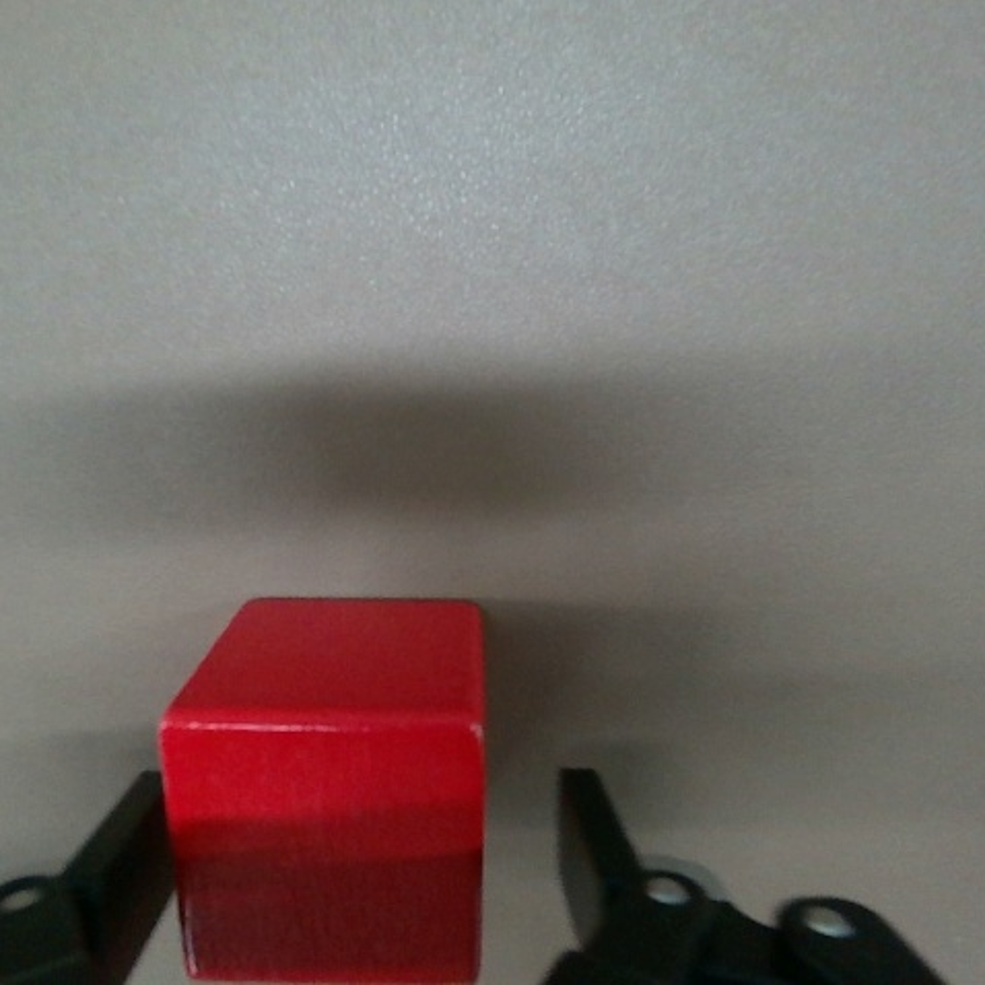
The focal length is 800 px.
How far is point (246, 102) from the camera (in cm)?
14.0
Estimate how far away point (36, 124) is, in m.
0.143
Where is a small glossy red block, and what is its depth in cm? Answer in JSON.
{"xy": [322, 757], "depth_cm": 11.9}
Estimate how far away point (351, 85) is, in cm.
13.9
